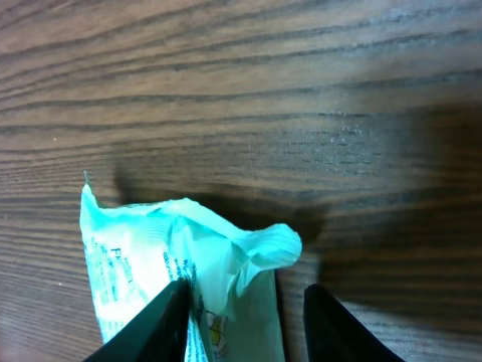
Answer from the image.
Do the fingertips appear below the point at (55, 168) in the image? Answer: yes
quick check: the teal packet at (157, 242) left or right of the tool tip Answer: left
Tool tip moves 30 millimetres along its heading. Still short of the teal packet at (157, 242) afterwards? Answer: no
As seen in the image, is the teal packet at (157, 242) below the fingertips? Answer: no
